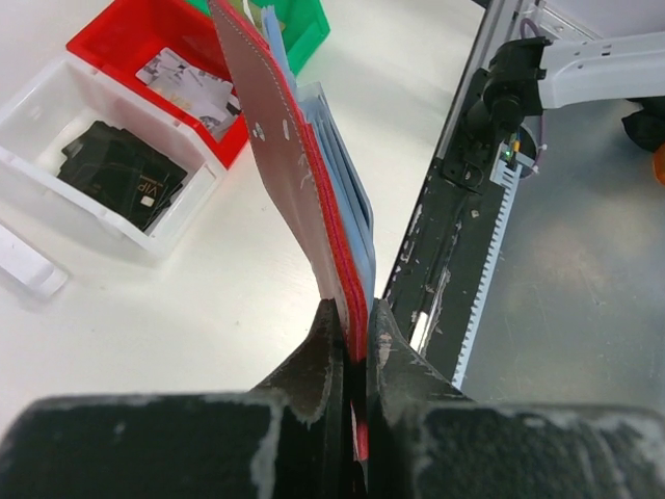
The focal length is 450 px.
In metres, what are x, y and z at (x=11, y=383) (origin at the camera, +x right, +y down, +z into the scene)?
(-0.295, 0.123, 0.432)

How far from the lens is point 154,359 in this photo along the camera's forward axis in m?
0.465

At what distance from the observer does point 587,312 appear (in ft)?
1.996

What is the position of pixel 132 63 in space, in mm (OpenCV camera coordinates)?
(-228, -212, 527)

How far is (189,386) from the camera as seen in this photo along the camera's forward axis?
466 millimetres

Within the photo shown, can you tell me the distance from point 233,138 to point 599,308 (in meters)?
0.543

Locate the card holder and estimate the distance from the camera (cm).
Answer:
[273, 146], 14.7 cm

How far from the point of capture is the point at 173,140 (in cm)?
47.3

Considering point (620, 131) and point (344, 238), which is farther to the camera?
point (620, 131)

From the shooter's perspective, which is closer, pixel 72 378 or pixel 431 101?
pixel 72 378

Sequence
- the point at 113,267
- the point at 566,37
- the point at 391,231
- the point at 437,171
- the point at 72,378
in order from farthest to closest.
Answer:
the point at 566,37 > the point at 437,171 > the point at 391,231 > the point at 113,267 > the point at 72,378

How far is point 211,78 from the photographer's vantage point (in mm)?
543

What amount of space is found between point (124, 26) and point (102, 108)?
0.294 ft

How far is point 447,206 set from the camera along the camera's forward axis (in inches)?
23.33

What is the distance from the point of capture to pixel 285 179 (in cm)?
14.7

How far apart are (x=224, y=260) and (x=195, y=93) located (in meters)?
0.199

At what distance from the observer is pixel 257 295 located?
0.505 meters

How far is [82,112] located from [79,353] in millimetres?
256
